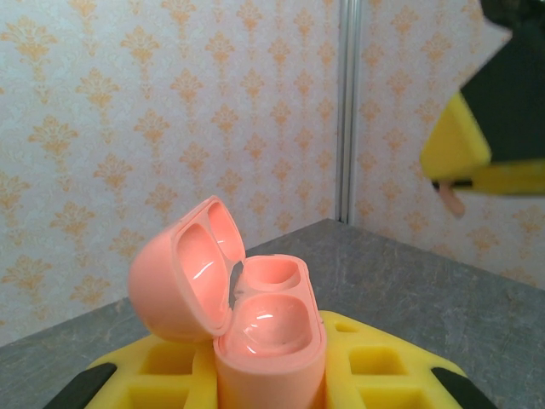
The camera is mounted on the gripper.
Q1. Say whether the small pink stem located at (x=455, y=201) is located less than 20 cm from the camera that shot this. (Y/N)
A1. Y

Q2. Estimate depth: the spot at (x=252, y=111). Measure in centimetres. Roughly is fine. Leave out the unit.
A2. 67

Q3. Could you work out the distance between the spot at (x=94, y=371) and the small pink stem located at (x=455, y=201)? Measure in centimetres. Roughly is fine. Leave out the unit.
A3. 17

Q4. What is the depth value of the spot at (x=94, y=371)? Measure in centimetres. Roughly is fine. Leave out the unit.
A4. 6

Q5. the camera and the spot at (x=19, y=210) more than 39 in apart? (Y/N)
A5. N

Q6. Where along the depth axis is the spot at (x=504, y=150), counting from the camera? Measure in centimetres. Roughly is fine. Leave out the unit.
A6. 13

